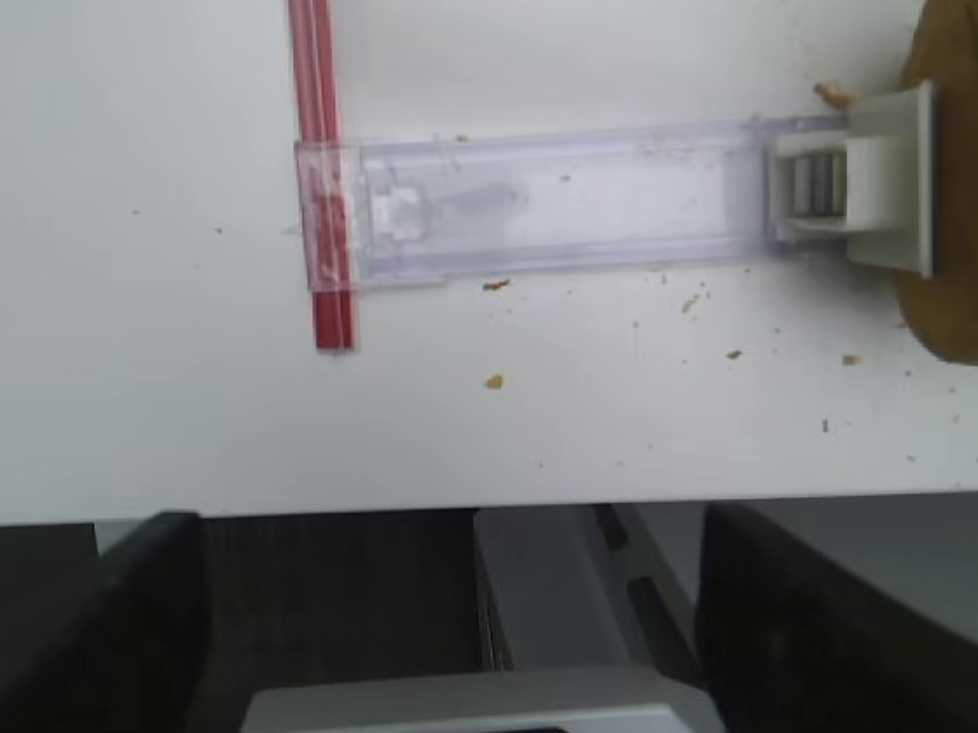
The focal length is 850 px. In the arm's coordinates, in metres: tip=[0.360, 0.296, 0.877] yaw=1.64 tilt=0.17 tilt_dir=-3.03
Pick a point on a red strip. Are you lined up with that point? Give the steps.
Red strip: pixel (311, 28)
Spot straight below the gripper: (449, 386)
Gap right in the image ≈ -0.036 m
Gap up in the image ≈ 0.094 m
Image right, in the arm's axes = (cos(yaw), sin(yaw)) = (cos(1.64), sin(1.64)) = (-0.069, 0.998)
Image up, in the arm's axes = (-sin(yaw), cos(yaw)) = (-0.998, -0.069)
Move = gap right · image right + gap up · image up = -0.036 · (-0.069, 0.998) + 0.094 · (-0.998, -0.069) = (-0.091, -0.042) m
Target = tip + move = (0.360, 0.296) + (-0.091, -0.042) = (0.269, 0.254) m
Length of the move = √((-0.091)² + (-0.042)²) = 0.100 m
Lined up (within 0.02 m)? 0.100 ≥ 0.02, so no
